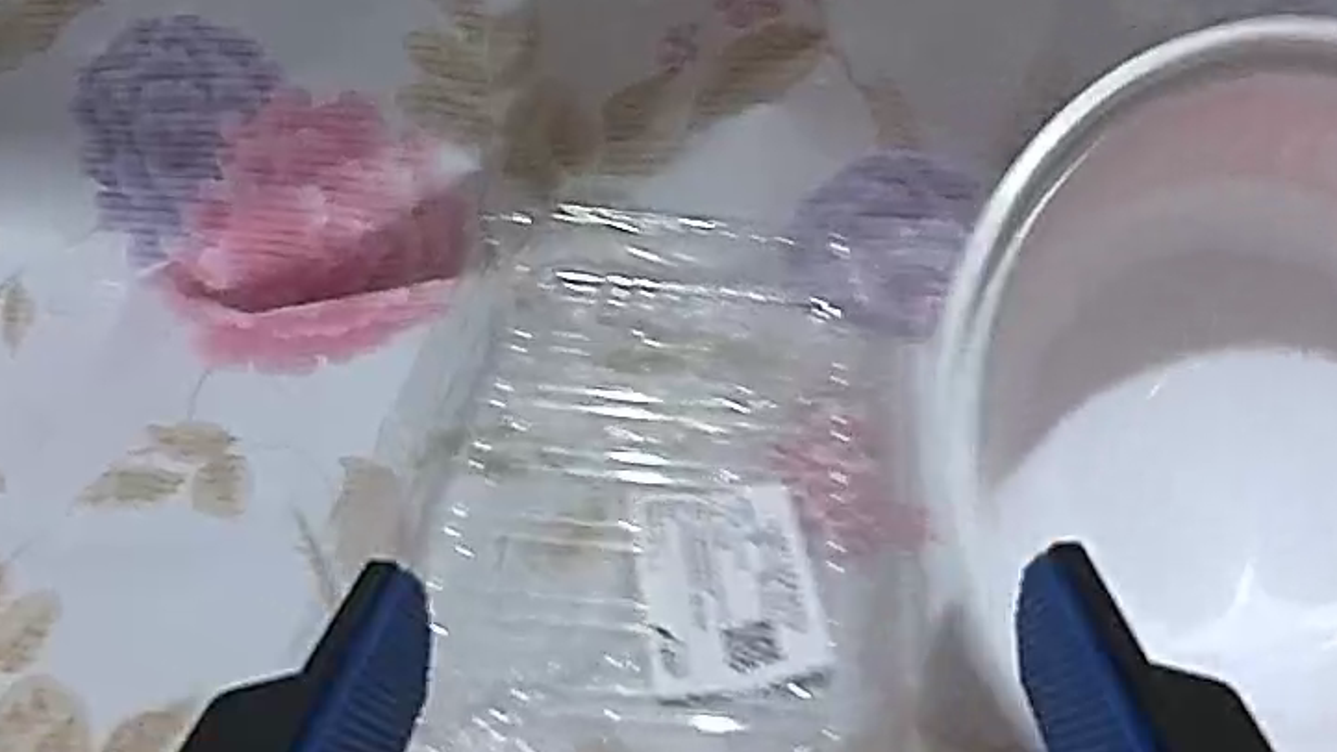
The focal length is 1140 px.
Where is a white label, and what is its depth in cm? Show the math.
Location: (726, 576)
Endpoints: (643, 603), (814, 579)
Size in the image = sqrt((814 - 643)**2 + (603 - 579)**2) = 173 px
Physical size ~ 4.1 cm
Distance = focal length * physical size / size in the image = 1140 * 4.1 / 173 = 27.0 cm
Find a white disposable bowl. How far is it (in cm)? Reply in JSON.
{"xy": [1293, 326], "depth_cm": 21.0}
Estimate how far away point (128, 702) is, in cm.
23.3
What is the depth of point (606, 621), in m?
0.258
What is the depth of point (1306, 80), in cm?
18.8
